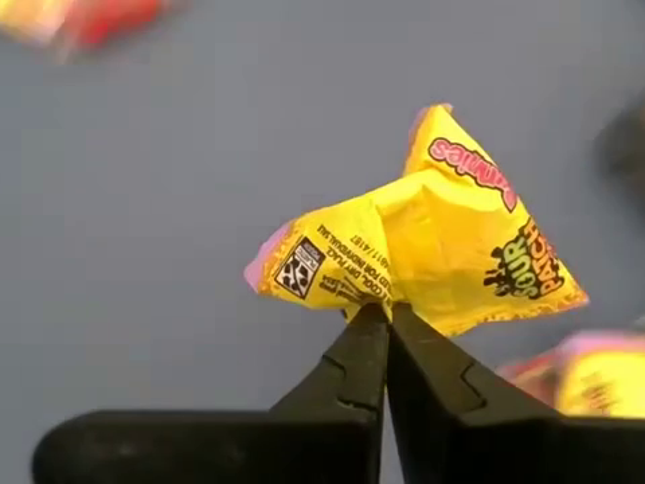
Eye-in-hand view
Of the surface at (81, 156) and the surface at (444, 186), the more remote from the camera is the surface at (81, 156).
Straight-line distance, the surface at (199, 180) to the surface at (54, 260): 6 cm.
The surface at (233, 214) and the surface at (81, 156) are 7 cm apart.
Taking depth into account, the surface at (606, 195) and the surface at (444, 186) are 15 cm apart.
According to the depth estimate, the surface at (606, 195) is 21 cm from the camera.
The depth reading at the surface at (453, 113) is 22 cm.
